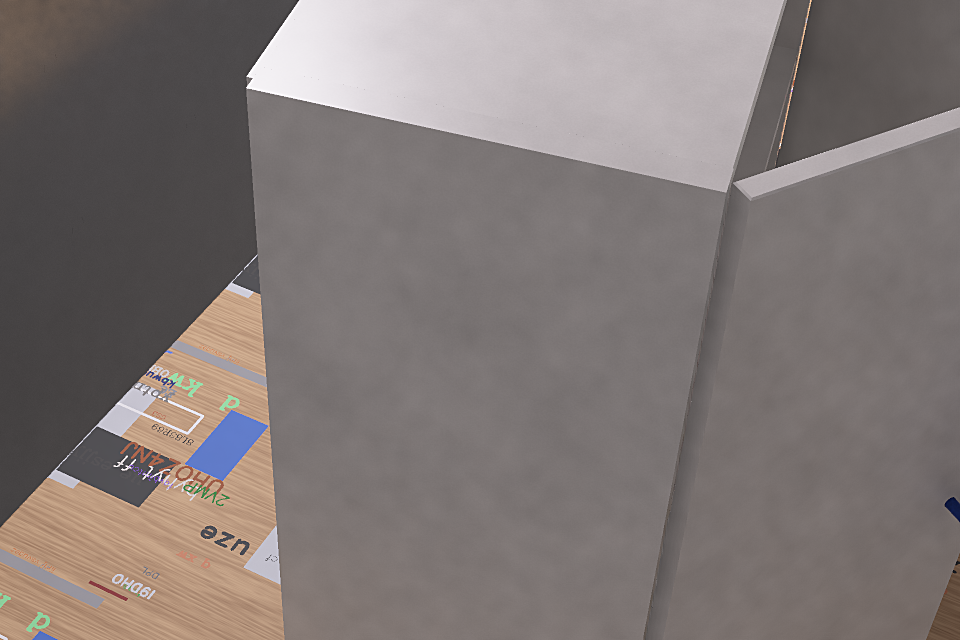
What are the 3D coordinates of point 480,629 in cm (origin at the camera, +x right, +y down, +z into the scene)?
(0.0, 18.5, 99.5)

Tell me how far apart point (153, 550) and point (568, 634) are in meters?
0.357

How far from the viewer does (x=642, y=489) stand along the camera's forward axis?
869 mm

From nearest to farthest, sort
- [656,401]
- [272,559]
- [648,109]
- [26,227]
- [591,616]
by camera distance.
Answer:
1. [648,109]
2. [656,401]
3. [591,616]
4. [272,559]
5. [26,227]

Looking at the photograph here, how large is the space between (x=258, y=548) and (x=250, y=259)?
71.8 centimetres

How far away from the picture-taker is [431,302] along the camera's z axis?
32.36 inches

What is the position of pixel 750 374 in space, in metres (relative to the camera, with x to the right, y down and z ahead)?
(0.132, 0.027, 0.813)

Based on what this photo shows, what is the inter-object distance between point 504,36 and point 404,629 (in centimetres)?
39.6

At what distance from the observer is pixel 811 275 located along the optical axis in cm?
78.3

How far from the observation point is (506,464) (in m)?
0.887

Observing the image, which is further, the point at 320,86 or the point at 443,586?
the point at 443,586

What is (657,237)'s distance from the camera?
752mm

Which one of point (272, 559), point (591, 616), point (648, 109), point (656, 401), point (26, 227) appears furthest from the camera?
point (26, 227)

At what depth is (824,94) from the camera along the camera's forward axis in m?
1.222

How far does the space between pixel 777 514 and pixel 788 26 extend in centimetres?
43.8

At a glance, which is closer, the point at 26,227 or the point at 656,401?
the point at 656,401

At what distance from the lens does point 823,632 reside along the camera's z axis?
1051 mm

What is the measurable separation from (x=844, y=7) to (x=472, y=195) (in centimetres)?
50.6

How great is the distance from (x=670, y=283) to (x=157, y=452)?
59.9 cm

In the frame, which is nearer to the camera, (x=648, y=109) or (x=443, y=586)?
(x=648, y=109)

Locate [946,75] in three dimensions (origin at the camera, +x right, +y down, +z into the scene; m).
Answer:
(0.308, -0.162, 1.097)

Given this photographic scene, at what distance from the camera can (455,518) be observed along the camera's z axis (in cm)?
93.1

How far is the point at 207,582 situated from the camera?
3.836 feet
